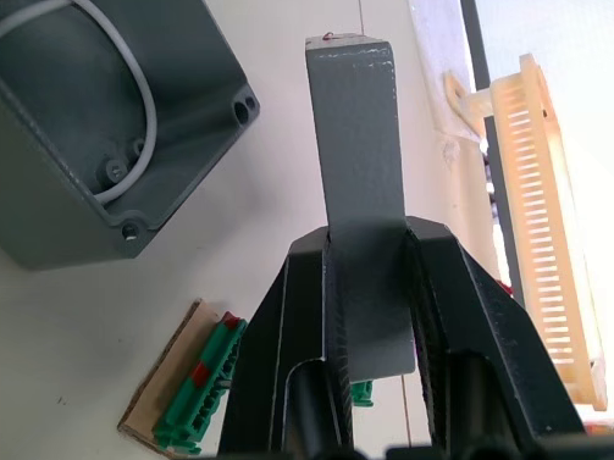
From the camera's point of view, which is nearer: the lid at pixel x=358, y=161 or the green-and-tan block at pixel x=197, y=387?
The lid

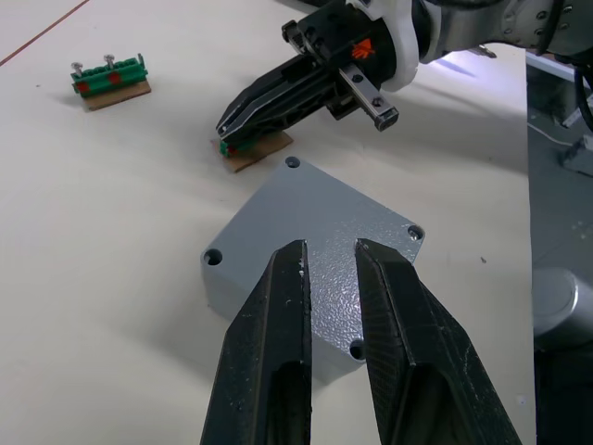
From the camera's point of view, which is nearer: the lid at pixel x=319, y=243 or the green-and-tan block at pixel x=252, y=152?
The lid

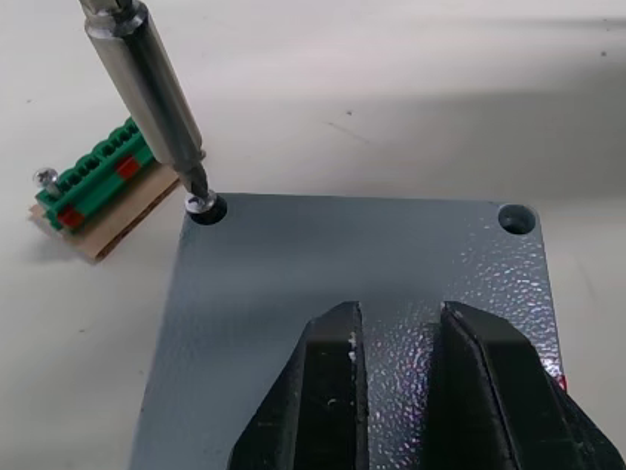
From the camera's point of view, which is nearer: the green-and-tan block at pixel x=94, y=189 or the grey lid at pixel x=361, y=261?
The grey lid

